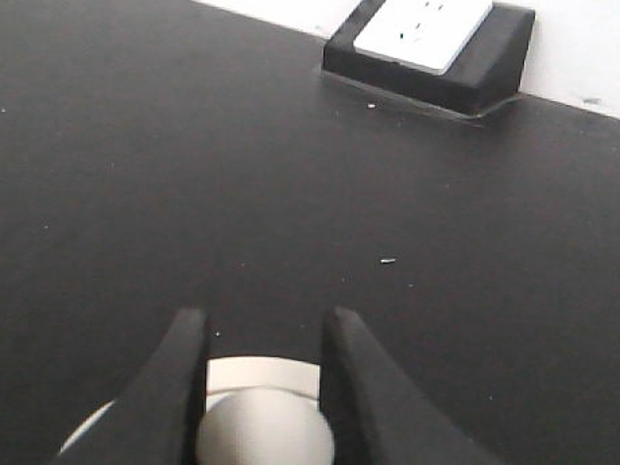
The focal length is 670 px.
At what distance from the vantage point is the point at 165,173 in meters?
0.401

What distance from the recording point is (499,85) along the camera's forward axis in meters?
0.541

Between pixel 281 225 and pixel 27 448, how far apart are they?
0.577 ft

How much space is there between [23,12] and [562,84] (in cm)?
53.1

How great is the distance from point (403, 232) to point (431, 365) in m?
0.102

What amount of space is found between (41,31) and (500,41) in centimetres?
42.1

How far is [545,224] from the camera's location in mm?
389

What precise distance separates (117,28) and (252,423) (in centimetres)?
62.6

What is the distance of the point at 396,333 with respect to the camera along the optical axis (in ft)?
0.968

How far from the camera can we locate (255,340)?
0.282 meters

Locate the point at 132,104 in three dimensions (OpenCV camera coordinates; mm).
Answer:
(-133, -96, 489)

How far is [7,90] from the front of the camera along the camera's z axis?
49.1cm

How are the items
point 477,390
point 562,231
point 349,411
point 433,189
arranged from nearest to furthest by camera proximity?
point 349,411, point 477,390, point 562,231, point 433,189

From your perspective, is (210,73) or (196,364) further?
(210,73)

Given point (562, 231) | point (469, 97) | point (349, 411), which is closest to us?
point (349, 411)

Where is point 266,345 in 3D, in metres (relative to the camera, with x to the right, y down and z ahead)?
(-0.018, 0.047, 0.280)

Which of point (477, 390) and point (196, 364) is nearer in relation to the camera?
point (196, 364)

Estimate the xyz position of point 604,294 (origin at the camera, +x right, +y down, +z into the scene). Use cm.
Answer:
(14.1, 2.9, 33.6)

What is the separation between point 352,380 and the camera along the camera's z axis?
9.3cm

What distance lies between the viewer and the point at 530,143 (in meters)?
0.486

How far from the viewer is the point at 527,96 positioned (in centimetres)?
57.0

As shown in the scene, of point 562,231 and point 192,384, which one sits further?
point 562,231

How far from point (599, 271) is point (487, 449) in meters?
0.147
